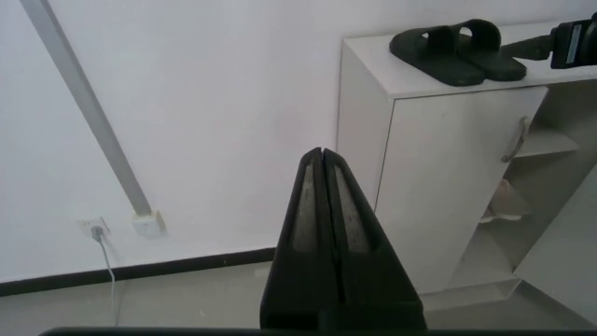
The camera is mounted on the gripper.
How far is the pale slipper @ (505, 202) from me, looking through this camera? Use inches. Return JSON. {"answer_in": 28.9}
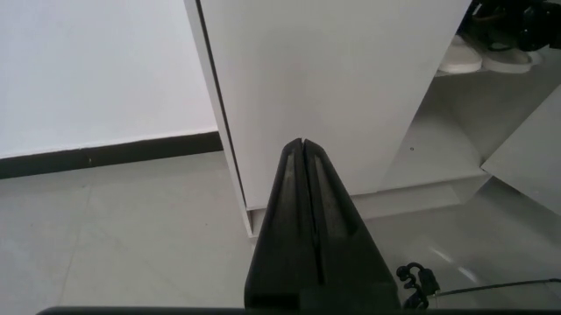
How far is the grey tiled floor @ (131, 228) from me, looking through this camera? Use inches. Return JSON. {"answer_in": 23.2}
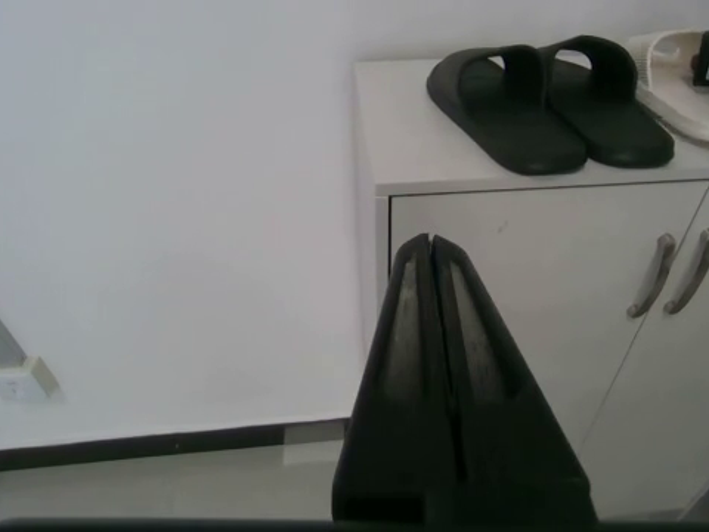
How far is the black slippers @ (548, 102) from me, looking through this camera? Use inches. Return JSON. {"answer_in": 14.5}
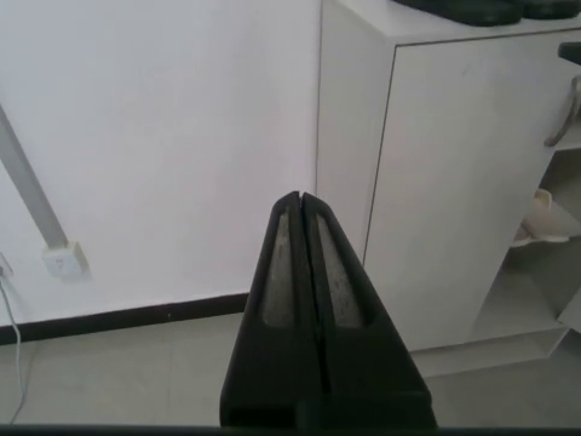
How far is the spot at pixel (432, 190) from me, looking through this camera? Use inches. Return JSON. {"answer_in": 19.7}
